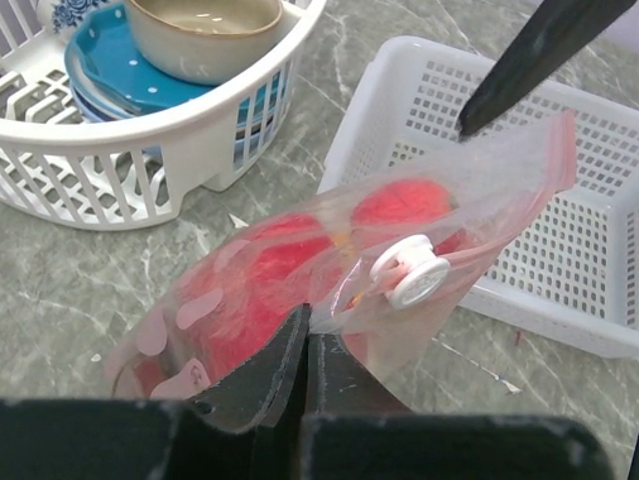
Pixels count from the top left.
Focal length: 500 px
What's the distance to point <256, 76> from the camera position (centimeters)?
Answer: It's 37.3cm away.
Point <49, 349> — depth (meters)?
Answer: Maybe 0.403m.
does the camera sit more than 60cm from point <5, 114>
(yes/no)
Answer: no
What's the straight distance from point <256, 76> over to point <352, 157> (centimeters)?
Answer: Straight line: 10.9cm.
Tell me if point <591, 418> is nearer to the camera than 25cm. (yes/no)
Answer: no
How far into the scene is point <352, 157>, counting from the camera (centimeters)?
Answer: I'd estimate 43.3cm.
